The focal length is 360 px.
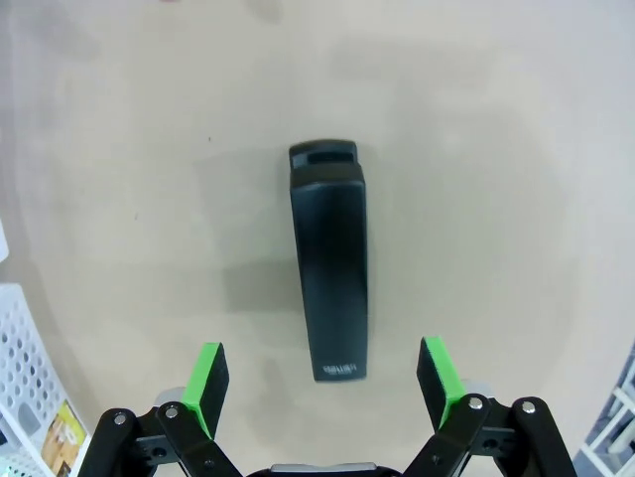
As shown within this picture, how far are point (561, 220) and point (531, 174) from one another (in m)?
0.038

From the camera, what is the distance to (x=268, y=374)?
0.217m

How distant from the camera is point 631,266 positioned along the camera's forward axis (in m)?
0.194

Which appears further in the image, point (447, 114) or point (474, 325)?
point (474, 325)

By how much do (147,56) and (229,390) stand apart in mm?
208

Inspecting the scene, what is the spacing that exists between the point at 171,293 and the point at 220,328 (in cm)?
3.6

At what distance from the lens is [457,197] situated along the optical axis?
0.586 feet

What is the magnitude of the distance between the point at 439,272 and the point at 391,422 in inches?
4.74

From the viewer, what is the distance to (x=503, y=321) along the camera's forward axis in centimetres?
20.6

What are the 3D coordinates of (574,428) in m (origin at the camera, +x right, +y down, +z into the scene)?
(0.245, 0.177, 0.253)

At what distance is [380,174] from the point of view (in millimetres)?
175

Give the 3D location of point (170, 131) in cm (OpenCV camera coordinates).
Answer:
(-7.7, -5.8, 16.6)

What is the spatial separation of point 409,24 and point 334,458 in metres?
0.294

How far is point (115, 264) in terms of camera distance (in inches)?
7.49

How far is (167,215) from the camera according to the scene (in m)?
0.181

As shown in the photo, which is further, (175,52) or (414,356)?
(414,356)

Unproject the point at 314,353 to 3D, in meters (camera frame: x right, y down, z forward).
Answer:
(-0.003, 0.049, 0.161)

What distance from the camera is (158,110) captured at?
6.37 inches

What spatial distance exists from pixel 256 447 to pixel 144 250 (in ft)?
0.558

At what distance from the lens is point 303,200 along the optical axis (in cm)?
12.5
